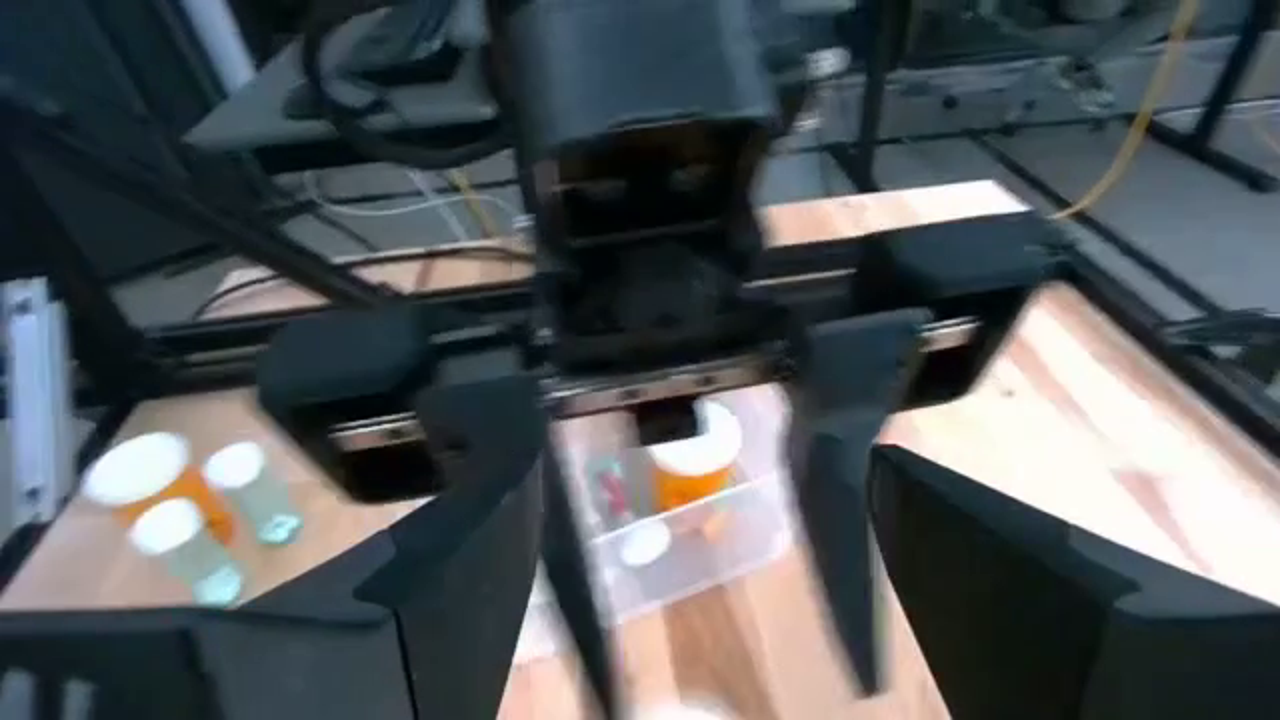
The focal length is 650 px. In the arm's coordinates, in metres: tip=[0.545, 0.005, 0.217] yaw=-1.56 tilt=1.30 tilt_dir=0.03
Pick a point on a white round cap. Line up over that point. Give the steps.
White round cap: pixel (233, 467)
Going straight down, the gripper lands: below the image
Offset right in the image ≈ -0.242 m
Offset up in the image ≈ 0.160 m
Image right, in the arm's axes = (cos(yaw), sin(yaw)) = (cos(-1.56), sin(-1.56)) = (0.011, -1.000)
Image up, in the arm's axes = (-sin(yaw), cos(yaw)) = (1.000, 0.011)
Move = offset right × image right + offset up × image up = -0.242 × (0.011, -1.000) + 0.160 × (1.000, 0.011) = (0.157, 0.244) m
New position = tip + move = (0.545, 0.005) + (0.157, 0.244) = (0.702, 0.249) m
Length of the move = √(0.157² + 0.244²) = 0.290 m
Already lined up (within 0.02 m)? 0.290 ≥ 0.02, so no
